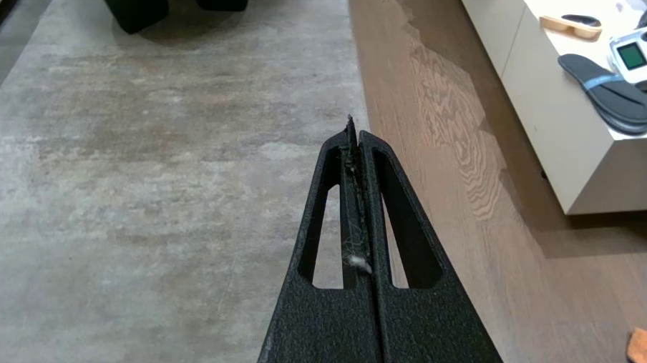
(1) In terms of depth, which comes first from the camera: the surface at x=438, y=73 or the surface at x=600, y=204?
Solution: The surface at x=600, y=204.
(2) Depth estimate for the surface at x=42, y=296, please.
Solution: Approximately 1.24 m.
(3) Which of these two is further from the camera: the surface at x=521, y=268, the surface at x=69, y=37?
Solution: The surface at x=69, y=37.
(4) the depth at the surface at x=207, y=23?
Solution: Approximately 2.07 m.
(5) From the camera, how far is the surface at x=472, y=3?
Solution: Approximately 1.88 m.
